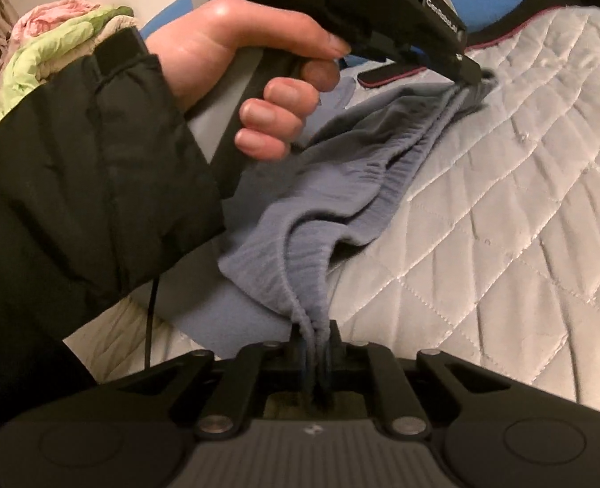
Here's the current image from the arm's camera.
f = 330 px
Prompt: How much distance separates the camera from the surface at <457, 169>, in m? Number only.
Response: 0.201

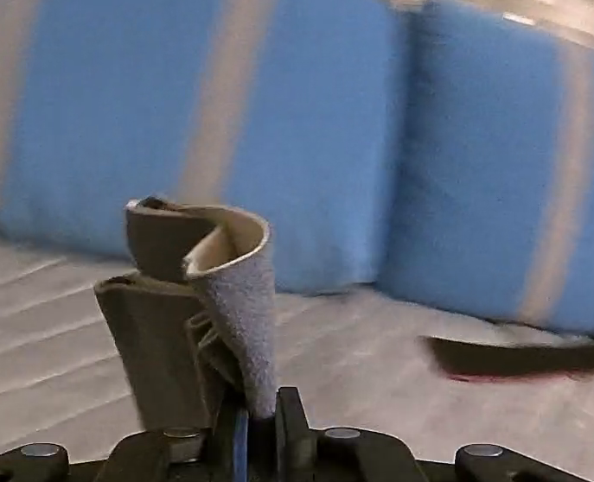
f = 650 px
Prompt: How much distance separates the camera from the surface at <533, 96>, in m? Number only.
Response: 0.652

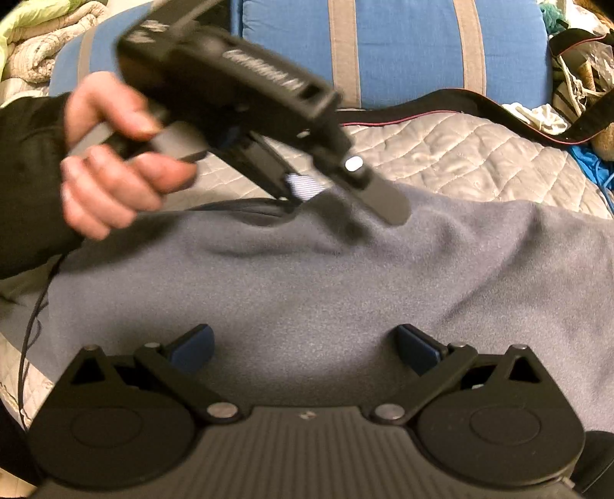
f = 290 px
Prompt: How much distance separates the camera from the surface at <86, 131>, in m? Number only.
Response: 0.117

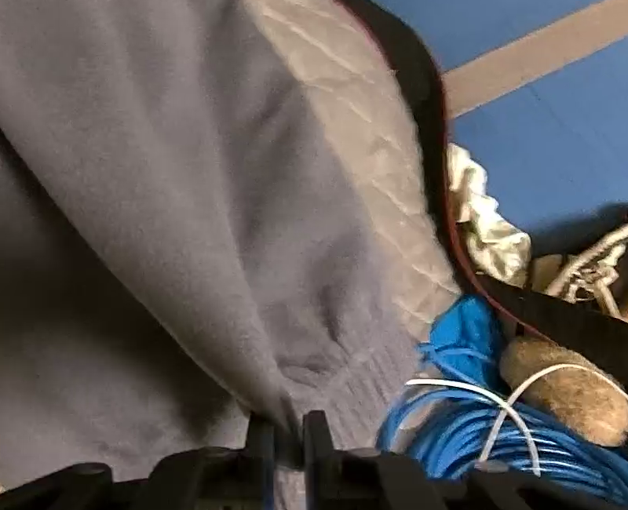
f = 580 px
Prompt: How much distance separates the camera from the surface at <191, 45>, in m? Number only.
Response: 0.237

